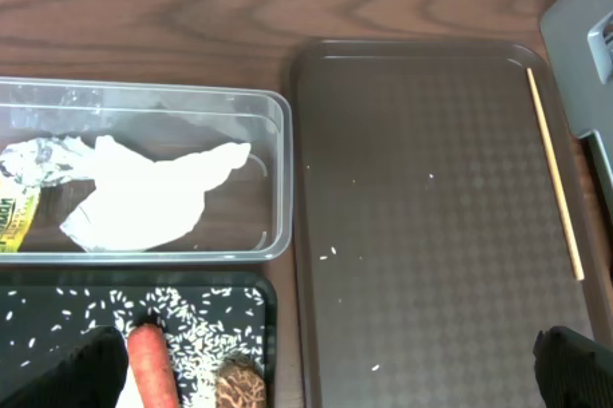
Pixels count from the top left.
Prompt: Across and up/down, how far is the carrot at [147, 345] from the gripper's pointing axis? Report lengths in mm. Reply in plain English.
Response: It's 146 mm left and 182 mm down.

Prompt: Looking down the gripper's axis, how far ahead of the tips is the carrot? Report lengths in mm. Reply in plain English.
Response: Approx. 182 mm.

